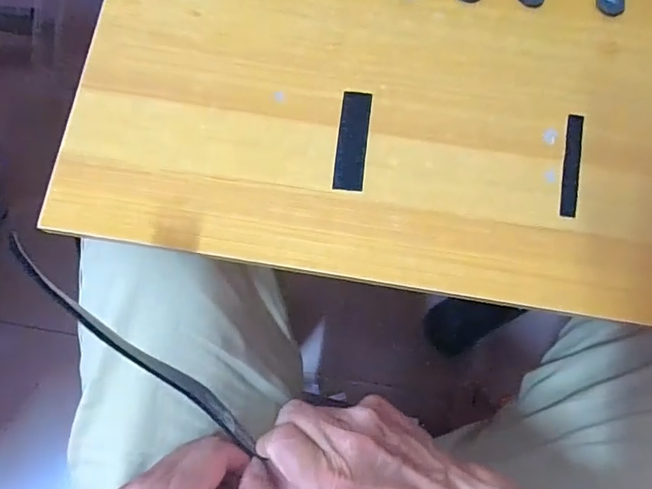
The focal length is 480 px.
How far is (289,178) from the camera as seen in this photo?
0.32 meters

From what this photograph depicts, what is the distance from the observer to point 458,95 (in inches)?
13.01

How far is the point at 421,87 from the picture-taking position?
0.33 meters

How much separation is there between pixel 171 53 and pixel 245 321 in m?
0.20

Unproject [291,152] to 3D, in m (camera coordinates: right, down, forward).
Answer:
(-0.023, -0.061, 0.321)

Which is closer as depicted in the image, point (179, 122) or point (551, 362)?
point (179, 122)

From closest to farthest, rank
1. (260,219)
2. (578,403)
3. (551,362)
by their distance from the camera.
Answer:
(260,219) < (578,403) < (551,362)

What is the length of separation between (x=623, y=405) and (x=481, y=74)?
27.0 cm

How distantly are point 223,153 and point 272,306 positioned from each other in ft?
0.43

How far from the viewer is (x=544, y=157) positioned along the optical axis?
1.045ft

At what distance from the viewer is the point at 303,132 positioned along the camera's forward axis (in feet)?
1.06

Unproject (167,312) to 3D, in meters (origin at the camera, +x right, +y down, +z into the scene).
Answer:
(-0.108, 0.046, 0.328)

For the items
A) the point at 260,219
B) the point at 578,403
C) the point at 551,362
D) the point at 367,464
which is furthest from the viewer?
the point at 551,362

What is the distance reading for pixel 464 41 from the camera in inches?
13.25

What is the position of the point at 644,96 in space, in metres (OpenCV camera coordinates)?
(0.216, -0.100, 0.326)

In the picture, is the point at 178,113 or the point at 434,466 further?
the point at 178,113

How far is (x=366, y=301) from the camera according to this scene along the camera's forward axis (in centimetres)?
81.1

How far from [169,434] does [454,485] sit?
0.594 ft

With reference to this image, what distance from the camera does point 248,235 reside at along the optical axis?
30.8 centimetres

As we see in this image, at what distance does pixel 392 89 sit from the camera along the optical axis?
1.071ft

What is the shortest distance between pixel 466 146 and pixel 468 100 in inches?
1.33

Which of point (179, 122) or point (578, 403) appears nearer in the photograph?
point (179, 122)

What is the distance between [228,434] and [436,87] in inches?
10.33
